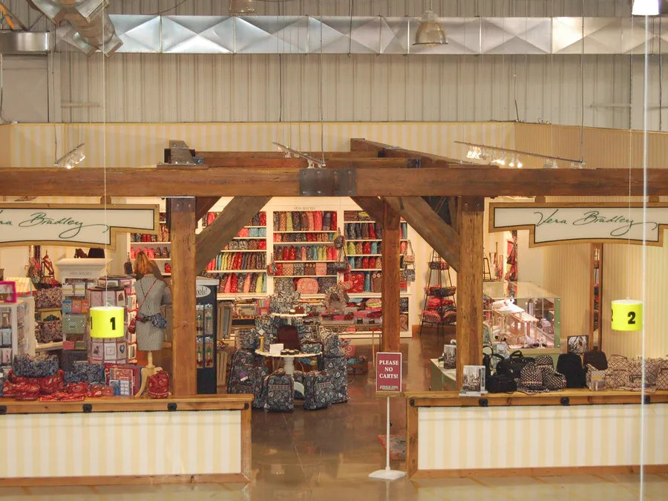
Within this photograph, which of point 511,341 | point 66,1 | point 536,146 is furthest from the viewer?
point 536,146

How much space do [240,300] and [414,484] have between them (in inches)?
287

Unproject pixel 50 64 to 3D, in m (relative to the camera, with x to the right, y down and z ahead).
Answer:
(-4.82, -3.15, 17.71)

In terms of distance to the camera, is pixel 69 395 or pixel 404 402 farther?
pixel 404 402

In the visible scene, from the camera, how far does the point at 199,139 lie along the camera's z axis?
17.2 metres

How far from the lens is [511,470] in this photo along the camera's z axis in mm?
9952

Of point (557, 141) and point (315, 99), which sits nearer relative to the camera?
point (557, 141)

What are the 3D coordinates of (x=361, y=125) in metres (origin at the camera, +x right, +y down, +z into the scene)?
(0.46, -2.07, 17.32)

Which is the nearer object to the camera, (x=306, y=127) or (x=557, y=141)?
(x=557, y=141)

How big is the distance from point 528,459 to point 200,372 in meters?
4.45

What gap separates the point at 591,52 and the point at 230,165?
687 centimetres

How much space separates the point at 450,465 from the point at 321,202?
305 inches

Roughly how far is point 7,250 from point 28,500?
7.87m

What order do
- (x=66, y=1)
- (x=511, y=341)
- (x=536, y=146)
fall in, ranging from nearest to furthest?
(x=66, y=1) → (x=511, y=341) → (x=536, y=146)

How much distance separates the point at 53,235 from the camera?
9.44 m

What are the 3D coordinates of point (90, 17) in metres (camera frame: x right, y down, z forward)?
(-2.39, -2.28, 10.22)

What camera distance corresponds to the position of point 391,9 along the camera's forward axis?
59.8 feet

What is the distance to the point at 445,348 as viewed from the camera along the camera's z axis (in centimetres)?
1201

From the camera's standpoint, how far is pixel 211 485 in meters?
9.63

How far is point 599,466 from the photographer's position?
10025 mm

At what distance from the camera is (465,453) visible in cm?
991

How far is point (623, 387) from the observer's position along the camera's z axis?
403 inches

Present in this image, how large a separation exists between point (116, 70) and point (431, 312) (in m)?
6.77
